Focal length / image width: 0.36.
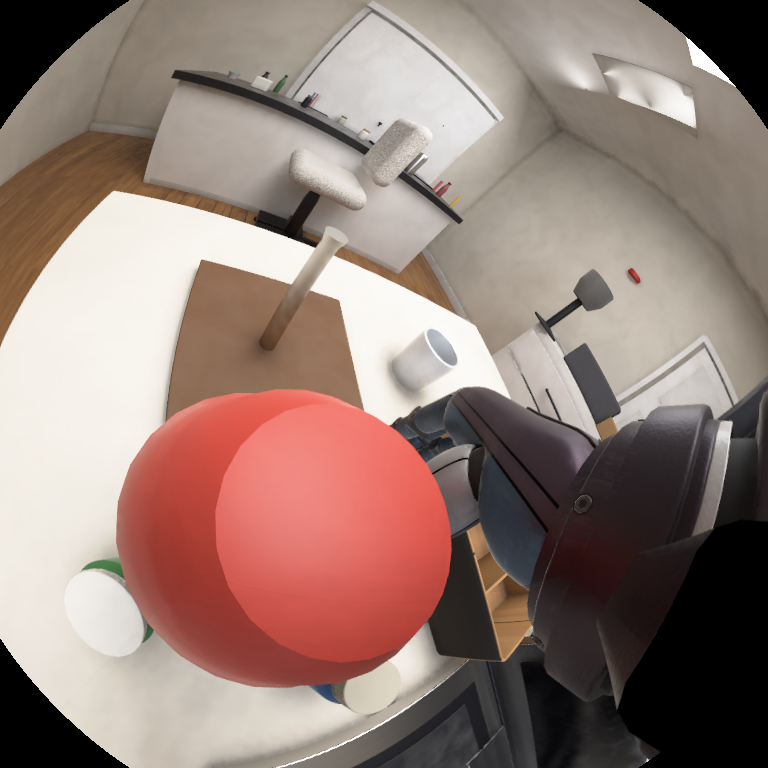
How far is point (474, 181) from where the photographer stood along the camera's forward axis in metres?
2.845

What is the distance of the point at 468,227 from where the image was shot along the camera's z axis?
3.201m

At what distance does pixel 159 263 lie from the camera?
0.805 feet

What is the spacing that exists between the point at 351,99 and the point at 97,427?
3138mm

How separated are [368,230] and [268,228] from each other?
3.018 feet

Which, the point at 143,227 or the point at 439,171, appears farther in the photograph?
the point at 439,171

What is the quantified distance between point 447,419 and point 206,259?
1.245 ft

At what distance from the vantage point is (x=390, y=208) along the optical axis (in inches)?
78.28

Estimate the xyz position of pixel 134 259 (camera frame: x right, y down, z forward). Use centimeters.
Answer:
(-31.0, -15.4, 22.0)

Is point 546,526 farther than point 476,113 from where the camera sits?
No

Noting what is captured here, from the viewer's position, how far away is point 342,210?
6.260ft

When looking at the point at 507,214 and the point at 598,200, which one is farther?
the point at 507,214

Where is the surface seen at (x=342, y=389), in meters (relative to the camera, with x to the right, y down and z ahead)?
(-0.049, 0.007, 0.329)

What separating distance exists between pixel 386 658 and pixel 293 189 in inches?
89.71

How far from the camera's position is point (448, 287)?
3.327 metres

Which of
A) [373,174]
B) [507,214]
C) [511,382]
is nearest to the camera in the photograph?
[373,174]

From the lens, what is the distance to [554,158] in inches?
86.22

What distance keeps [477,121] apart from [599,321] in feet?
8.296

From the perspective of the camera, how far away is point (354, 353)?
40.1 cm

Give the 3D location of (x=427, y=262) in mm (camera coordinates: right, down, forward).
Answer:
(614, -1714, 3632)

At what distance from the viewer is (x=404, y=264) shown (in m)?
2.584

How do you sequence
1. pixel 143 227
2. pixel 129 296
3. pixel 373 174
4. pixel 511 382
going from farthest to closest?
1. pixel 511 382
2. pixel 373 174
3. pixel 143 227
4. pixel 129 296

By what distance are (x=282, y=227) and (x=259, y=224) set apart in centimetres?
19.0
